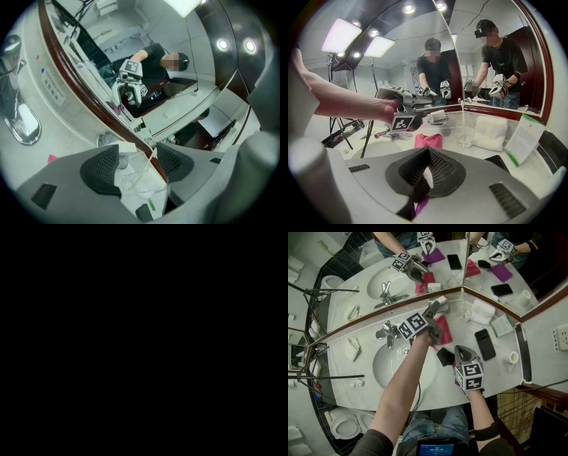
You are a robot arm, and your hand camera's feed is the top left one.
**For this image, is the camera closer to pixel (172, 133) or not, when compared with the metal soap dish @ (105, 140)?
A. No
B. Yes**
A

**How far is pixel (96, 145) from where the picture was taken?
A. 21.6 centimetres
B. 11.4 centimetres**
B

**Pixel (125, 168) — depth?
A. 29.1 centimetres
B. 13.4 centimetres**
B

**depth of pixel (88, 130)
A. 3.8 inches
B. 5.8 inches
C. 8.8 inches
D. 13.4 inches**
B

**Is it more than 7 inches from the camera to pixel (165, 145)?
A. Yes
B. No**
B

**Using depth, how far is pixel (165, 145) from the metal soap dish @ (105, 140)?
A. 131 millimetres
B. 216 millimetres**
A

